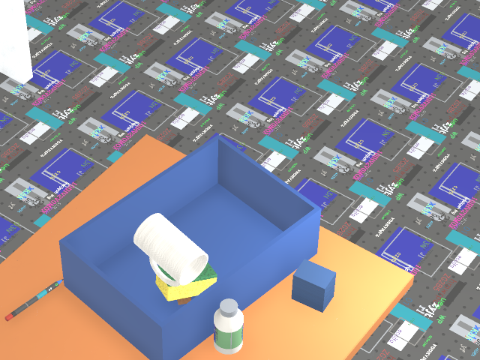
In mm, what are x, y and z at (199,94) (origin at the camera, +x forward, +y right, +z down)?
(3733, -113, -239)

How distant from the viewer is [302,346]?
2.273m

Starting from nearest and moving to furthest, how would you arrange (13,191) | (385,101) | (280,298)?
(280,298)
(13,191)
(385,101)

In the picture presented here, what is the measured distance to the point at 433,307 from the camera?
3214 millimetres

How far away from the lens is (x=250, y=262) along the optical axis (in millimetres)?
2251

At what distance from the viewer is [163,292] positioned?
2294 millimetres

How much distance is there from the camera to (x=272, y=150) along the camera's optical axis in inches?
141.04

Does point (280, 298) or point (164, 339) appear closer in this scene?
point (164, 339)

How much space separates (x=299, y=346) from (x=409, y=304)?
992 millimetres

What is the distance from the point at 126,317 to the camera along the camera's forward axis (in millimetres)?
2229

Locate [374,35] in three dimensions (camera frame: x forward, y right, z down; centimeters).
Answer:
(393.0, 39.8, -42.7)

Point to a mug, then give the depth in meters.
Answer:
[169,250], 2.191 meters

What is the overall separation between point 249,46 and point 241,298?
1.698 m

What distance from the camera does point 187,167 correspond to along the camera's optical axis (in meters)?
2.431

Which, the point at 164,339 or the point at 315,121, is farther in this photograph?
the point at 315,121

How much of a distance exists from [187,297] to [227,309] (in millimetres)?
119

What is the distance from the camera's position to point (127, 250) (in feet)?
7.923

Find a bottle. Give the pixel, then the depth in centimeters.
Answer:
(228,328), 220.8 centimeters

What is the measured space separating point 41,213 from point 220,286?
4.206 feet
